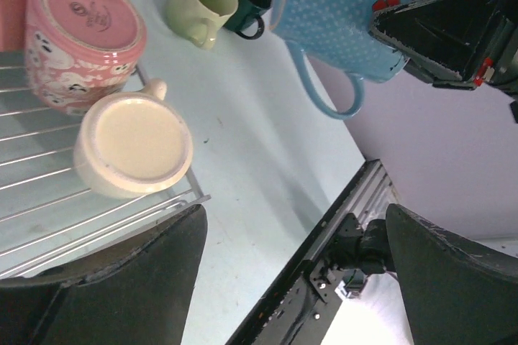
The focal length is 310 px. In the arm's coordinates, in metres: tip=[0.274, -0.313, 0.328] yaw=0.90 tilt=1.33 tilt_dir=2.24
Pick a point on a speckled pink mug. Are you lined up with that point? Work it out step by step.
Speckled pink mug: at (86, 34)
Where the gripper would land if it went straight down: (116, 257)
Error right in the picture ≈ -0.091 m
Error up in the picture ≈ 0.164 m
Picture right, in the arm's axes = (cos(yaw), sin(yaw)) = (cos(0.90), sin(0.90)) = (0.622, 0.783)
Picture up, in the arm's axes = (-sin(yaw), cos(yaw)) = (-0.783, 0.622)
Move = error right × picture right + error up × picture up = -0.091 × (0.622, 0.783) + 0.164 × (-0.783, 0.622) = (-0.185, 0.031) m
New position = tip + move = (0.274, -0.313) + (-0.185, 0.031) = (0.089, -0.282) m
Length of the move = √((-0.185)² + 0.031²) = 0.188 m
Lined up (within 0.02 m)? 0.188 ≥ 0.02, so no
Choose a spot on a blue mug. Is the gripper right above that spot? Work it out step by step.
Blue mug: at (321, 26)
Where the gripper would land if it went straight down: (116, 257)
Error right in the picture ≈ 0.034 m
Error up in the picture ≈ 0.145 m
Picture right, in the arm's axes = (cos(yaw), sin(yaw)) = (cos(0.90), sin(0.90)) = (0.622, 0.783)
Picture up, in the arm's axes = (-sin(yaw), cos(yaw)) = (-0.783, 0.622)
Move = error right × picture right + error up × picture up = 0.034 × (0.622, 0.783) + 0.145 × (-0.783, 0.622) = (-0.092, 0.117) m
New position = tip + move = (0.274, -0.313) + (-0.092, 0.117) = (0.182, -0.196) m
Length of the move = √((-0.092)² + 0.117²) = 0.149 m
Lined up (within 0.02 m)? 0.149 ≥ 0.02, so no
